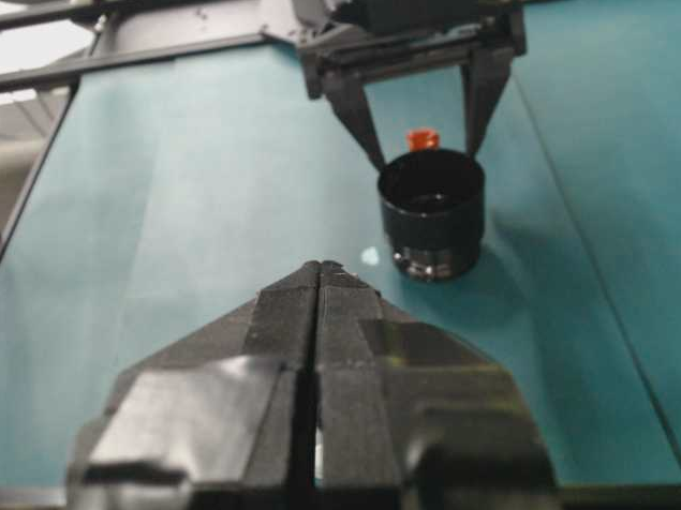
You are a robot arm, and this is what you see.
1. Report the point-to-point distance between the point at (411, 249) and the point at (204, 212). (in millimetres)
about 204 mm
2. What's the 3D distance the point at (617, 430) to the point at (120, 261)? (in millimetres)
about 386 mm
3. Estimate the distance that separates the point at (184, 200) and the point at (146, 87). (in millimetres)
about 232 mm
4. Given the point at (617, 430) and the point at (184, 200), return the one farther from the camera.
the point at (184, 200)
